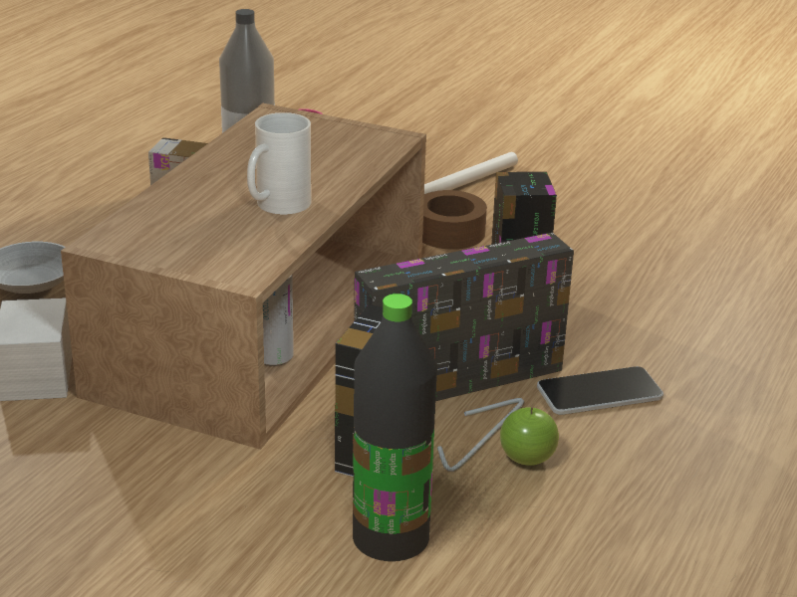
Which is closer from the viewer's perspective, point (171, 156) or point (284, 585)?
point (284, 585)

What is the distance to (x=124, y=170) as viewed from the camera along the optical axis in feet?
7.93

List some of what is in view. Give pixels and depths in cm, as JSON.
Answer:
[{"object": "bottle", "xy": [394, 437], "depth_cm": 146.5}, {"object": "box", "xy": [34, 349], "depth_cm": 176.9}]

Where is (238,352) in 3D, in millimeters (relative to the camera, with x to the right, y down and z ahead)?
(-191, 65, 1666)

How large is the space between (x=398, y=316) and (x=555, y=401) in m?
0.46

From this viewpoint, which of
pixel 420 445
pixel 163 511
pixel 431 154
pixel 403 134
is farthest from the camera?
pixel 431 154

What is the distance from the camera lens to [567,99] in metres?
2.75

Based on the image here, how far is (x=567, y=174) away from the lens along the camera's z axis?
244.7 cm

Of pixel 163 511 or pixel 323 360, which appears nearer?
pixel 163 511

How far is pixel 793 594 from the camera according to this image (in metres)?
1.52

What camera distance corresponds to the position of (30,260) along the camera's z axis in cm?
210.6

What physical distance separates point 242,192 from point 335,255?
0.31 metres

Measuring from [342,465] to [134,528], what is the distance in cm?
25.8

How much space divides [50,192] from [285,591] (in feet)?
3.52

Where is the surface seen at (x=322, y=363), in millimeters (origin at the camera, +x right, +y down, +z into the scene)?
(-102, 88, 1871)

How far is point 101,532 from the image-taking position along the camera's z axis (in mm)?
1581

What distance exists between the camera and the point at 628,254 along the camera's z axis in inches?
86.41

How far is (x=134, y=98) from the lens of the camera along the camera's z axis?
2703 mm
